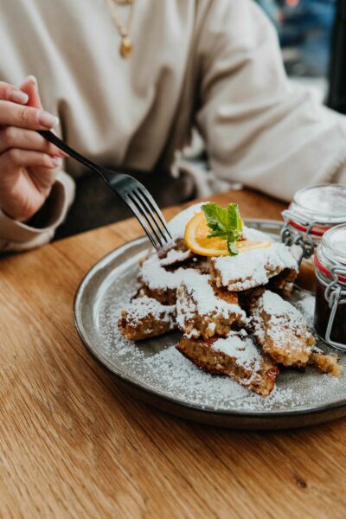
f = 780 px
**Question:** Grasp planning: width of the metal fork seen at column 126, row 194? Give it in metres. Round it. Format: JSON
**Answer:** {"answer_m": 0.02}

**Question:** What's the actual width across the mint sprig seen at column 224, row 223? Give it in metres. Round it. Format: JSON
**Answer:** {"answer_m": 0.03}

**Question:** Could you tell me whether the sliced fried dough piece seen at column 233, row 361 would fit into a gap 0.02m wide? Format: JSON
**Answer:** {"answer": false}

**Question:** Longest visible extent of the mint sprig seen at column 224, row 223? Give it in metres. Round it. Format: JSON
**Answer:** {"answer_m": 0.04}

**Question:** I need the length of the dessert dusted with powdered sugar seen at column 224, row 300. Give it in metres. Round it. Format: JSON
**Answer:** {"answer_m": 0.16}

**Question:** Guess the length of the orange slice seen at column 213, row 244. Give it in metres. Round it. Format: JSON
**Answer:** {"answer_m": 0.07}

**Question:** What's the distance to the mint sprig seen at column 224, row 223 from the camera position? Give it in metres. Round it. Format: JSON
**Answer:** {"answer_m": 0.61}

